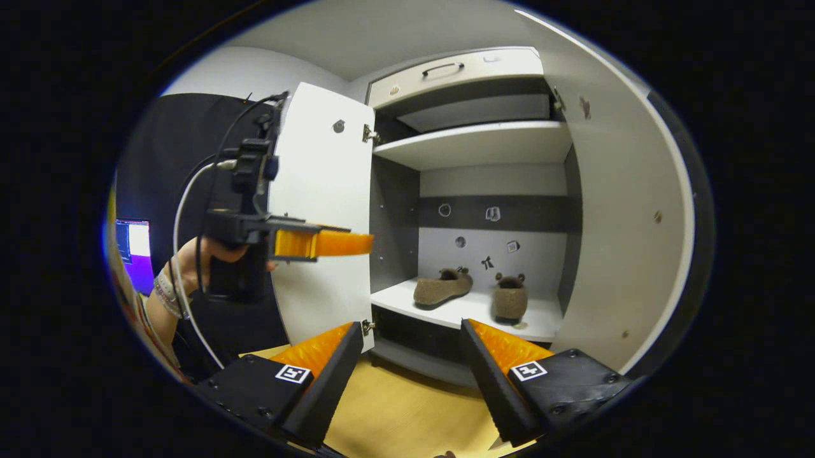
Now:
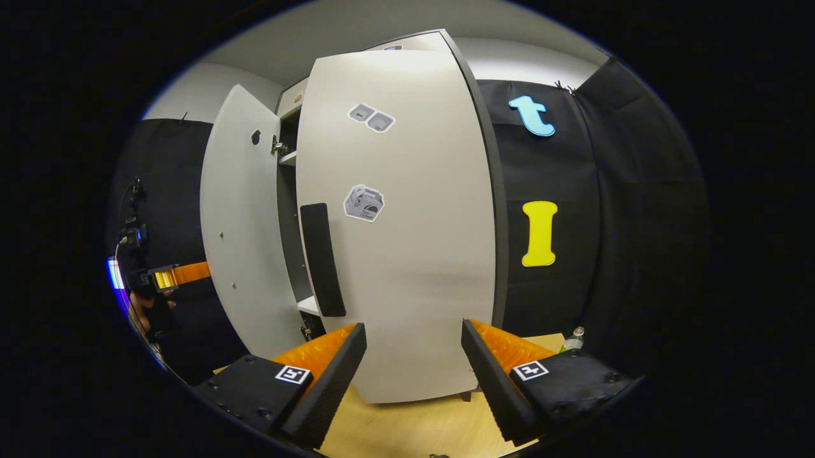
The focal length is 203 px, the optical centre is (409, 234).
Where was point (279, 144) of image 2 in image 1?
[373, 133]
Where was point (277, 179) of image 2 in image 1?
[371, 168]
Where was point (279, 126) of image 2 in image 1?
[372, 116]
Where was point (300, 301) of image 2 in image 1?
[372, 293]
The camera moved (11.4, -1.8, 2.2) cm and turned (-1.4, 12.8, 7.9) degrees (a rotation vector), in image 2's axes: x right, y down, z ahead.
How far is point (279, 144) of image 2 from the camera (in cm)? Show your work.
In image 1: (373, 133)
Lens distortion: too large to triangulate
Depth by eye: about 42.3 cm
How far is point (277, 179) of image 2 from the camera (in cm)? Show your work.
In image 1: (371, 168)
Lens distortion: too large to triangulate
Depth by eye: about 45.1 cm
